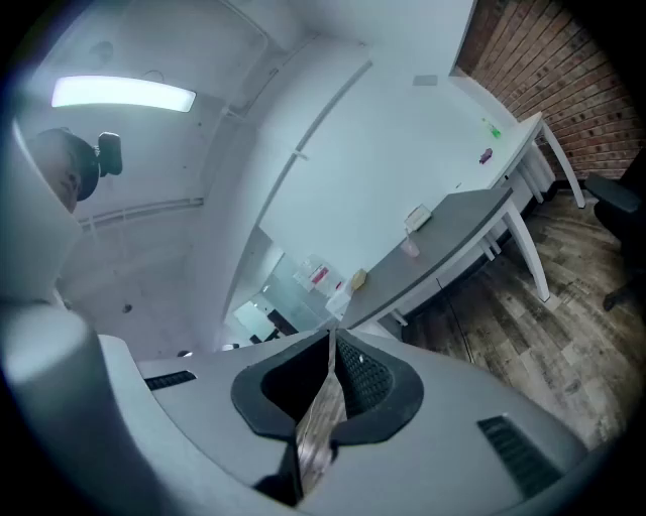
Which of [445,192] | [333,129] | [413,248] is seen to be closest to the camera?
[413,248]

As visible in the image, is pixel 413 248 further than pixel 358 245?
No

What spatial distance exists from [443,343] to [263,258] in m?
3.647

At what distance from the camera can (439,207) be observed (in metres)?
0.992

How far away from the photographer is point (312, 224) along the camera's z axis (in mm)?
1503

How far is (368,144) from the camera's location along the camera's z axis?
110.3 centimetres

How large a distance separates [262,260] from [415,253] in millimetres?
3500

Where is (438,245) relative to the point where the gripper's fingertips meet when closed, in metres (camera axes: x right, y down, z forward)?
(0.525, -0.103, 0.525)

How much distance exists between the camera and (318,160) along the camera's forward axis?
1.293 m

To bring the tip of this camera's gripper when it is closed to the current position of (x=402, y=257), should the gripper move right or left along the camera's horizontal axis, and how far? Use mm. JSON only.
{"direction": "right", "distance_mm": 487}

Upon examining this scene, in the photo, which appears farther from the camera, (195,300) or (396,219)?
(195,300)

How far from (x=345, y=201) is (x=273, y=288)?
3.393 m

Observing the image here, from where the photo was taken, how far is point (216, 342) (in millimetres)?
3640

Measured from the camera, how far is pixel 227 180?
5.584ft

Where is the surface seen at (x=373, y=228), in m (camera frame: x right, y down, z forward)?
(0.395, -0.245, 1.303)

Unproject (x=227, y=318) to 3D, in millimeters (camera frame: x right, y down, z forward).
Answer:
(-2857, 1777, 3632)

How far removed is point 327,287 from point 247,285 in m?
3.558

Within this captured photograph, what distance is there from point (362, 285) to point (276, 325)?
171.3cm

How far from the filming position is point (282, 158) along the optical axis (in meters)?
1.364

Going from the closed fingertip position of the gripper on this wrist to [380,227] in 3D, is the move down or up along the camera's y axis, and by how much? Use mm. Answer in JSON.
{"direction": "up", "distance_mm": 305}

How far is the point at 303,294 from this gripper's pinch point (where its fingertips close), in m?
3.640

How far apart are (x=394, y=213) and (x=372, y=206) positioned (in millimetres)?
191

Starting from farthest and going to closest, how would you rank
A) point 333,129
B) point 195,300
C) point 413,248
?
point 195,300, point 333,129, point 413,248

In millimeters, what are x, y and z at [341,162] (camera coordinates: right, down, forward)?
(110, -832, 1229)

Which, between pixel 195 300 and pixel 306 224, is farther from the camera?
pixel 195 300

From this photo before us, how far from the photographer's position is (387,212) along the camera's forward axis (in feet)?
4.019

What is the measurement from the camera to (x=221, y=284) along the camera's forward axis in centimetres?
245.0
